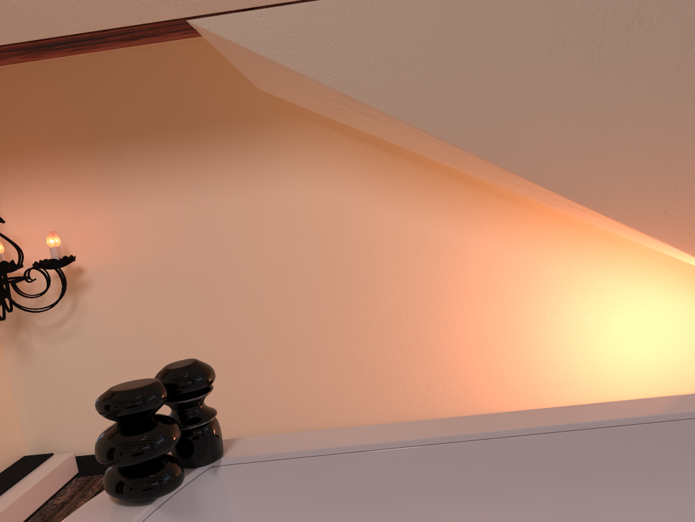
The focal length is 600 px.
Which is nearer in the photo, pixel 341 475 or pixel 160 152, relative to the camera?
pixel 341 475

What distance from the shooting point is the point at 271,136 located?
2631 mm

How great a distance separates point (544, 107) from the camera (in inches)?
57.6

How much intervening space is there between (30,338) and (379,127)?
203 centimetres

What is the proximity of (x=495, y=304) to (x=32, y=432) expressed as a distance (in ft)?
7.50

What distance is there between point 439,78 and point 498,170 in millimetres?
370

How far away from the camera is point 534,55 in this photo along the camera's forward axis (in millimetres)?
1370

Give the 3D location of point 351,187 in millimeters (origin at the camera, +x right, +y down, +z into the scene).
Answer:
(19, -426, 2640)

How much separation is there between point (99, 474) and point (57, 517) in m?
0.40

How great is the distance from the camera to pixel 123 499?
3.45 feet

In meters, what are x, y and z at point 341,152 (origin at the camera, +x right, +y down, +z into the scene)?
(-0.03, -0.58, 2.63)

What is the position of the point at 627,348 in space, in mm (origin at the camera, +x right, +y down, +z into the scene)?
(1252, 282, 2689)

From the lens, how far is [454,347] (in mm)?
2730

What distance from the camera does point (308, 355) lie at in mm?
2774

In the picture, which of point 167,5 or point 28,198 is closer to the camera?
point 167,5

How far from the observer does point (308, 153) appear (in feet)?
8.63

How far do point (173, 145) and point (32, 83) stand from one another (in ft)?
2.23

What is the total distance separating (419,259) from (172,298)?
114cm

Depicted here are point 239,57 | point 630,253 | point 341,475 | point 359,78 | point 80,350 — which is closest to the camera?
point 341,475

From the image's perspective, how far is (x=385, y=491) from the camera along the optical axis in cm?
122

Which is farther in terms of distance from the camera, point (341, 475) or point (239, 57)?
point (239, 57)

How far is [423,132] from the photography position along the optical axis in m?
1.52

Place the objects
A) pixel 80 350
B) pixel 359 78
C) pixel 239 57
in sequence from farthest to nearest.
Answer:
1. pixel 80 350
2. pixel 239 57
3. pixel 359 78
